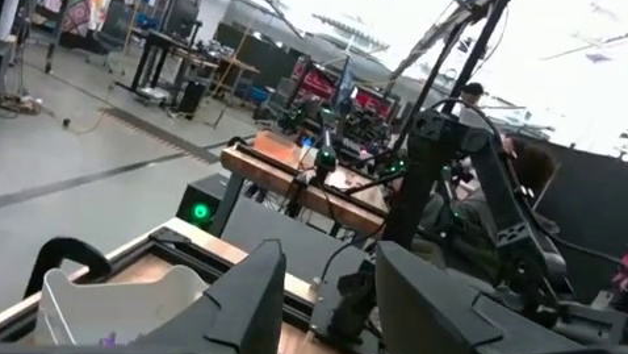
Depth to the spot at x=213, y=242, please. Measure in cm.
86.4 cm
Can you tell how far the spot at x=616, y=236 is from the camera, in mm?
3055 mm
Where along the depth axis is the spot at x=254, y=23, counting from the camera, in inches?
220.1 in
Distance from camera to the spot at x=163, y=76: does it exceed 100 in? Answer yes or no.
yes
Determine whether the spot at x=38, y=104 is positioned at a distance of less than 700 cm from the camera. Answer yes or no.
yes
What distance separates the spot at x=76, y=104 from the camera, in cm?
453.6 cm
